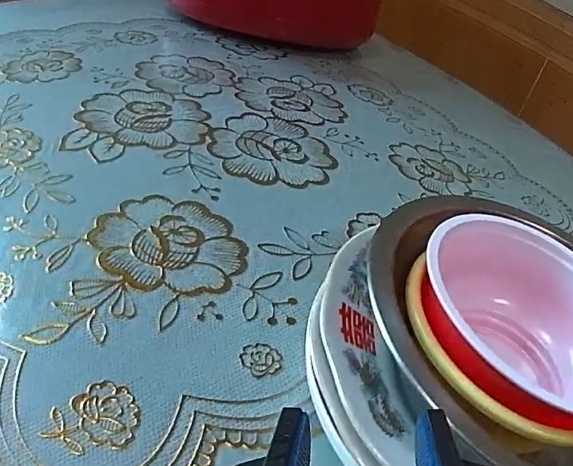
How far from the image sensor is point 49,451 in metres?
0.169

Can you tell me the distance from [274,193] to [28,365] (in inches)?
8.11

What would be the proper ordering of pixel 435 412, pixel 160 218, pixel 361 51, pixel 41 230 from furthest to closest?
pixel 361 51
pixel 160 218
pixel 41 230
pixel 435 412

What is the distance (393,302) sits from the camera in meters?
0.172

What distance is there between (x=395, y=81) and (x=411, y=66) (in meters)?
0.120

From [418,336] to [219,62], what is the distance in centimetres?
45.3

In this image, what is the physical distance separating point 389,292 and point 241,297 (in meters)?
0.108

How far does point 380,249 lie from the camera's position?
0.637 feet

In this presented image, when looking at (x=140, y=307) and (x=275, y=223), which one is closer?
(x=140, y=307)

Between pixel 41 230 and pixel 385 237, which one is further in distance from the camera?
pixel 41 230

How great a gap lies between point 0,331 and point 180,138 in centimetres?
21.8

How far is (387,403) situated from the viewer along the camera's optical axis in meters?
0.161

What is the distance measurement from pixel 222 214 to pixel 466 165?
28.5 centimetres

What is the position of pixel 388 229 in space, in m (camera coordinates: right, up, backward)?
(0.043, 0.002, -0.207)

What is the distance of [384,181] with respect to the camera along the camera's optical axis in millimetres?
404

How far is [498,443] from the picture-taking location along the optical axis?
0.432 ft

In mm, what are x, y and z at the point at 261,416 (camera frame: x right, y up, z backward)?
(-12, -81, -208)

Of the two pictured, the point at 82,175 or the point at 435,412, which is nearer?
the point at 435,412

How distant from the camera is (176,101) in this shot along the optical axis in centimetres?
43.0

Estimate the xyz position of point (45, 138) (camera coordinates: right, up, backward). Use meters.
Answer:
(-0.185, 0.076, -0.341)

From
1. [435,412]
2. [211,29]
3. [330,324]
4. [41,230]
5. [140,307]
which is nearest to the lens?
[435,412]

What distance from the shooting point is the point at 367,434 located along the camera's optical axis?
151 millimetres

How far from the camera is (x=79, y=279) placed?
0.244m
